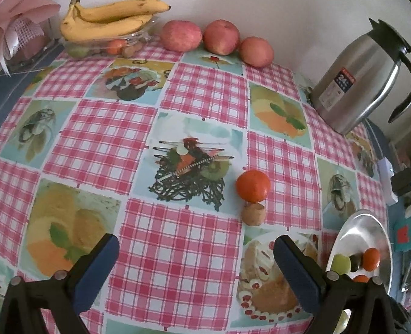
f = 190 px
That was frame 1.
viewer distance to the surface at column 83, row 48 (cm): 24.7
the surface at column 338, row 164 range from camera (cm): 27.1
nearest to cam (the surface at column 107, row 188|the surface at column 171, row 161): surface at column 107, row 188
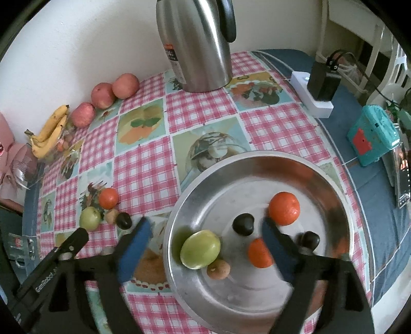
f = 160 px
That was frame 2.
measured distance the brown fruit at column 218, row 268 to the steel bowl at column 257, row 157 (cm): 13.9
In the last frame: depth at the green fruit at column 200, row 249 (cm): 15.5
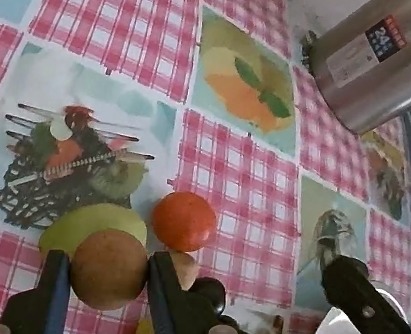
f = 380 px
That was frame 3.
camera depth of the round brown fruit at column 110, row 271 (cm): 10.5
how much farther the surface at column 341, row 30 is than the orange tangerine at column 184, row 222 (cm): 18.2
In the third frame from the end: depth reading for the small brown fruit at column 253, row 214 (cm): 17.8
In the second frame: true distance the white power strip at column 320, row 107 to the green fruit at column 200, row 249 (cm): 28.8
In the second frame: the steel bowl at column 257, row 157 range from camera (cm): 18.3
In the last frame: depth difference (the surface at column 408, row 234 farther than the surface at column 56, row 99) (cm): 23.4
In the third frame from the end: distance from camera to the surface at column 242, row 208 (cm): 20.0
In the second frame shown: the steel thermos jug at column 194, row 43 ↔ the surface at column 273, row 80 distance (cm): 18.4
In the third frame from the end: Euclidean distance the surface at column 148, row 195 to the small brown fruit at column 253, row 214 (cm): 10.8
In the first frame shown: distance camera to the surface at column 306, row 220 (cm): 21.0
